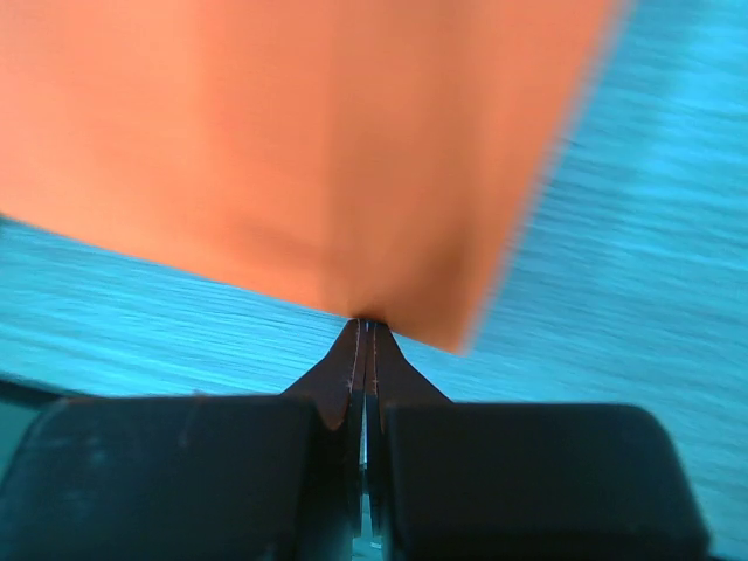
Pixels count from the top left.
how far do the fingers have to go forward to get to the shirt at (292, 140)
1.1 inches.
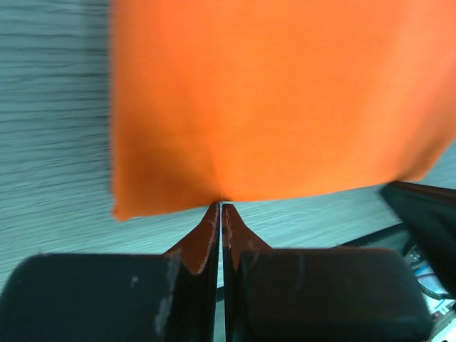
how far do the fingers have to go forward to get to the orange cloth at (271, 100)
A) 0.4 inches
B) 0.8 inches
B) 0.8 inches
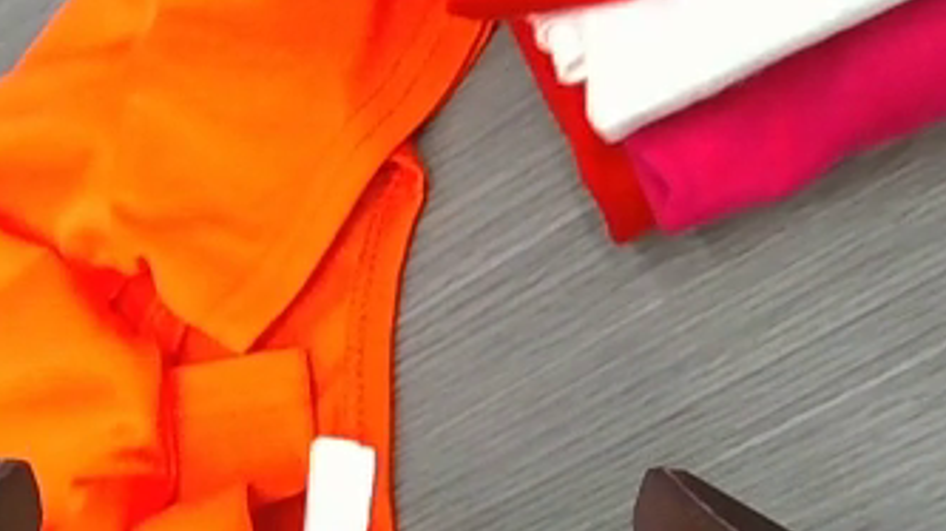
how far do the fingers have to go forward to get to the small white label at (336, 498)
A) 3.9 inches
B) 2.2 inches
B) 2.2 inches
